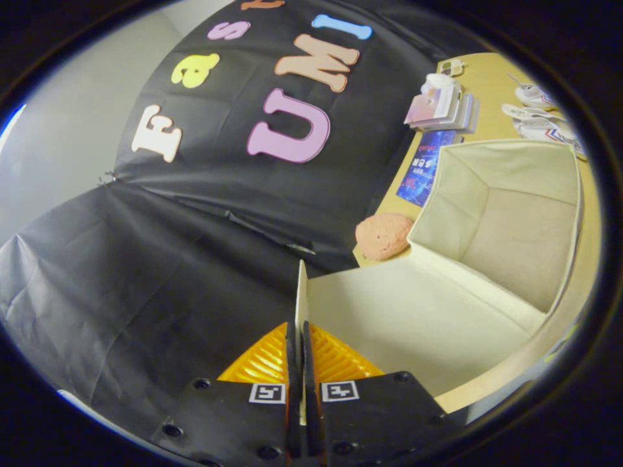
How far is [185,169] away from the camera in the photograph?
31.06 inches

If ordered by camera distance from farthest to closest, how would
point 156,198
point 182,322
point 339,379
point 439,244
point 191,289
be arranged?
point 156,198 → point 191,289 → point 182,322 → point 439,244 → point 339,379

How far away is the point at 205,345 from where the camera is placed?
45.2 centimetres

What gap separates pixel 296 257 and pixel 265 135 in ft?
1.95

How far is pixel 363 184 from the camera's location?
0.86 metres

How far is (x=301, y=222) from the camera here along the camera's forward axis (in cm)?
92.4

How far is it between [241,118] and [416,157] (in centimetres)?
67.7

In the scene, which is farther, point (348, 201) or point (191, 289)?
point (348, 201)

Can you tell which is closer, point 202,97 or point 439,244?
point 439,244

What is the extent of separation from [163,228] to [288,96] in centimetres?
78.0

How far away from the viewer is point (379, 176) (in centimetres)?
84.2

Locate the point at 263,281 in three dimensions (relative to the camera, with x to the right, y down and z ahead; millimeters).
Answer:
(-169, 195, 716)

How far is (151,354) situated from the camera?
34.6 cm

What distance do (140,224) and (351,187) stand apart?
0.88 m

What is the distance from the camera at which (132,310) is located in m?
0.41

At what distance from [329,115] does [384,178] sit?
1.234ft

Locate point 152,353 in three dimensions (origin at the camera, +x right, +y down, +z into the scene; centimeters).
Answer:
(-41.1, 36.0, 35.2)

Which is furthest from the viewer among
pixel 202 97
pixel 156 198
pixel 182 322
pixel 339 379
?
pixel 156 198

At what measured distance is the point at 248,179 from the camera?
0.83m

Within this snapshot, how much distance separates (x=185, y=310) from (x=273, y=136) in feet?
2.55

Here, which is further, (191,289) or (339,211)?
(339,211)

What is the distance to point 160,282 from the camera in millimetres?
528

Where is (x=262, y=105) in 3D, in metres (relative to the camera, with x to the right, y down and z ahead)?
(-0.183, -0.594, 0.691)
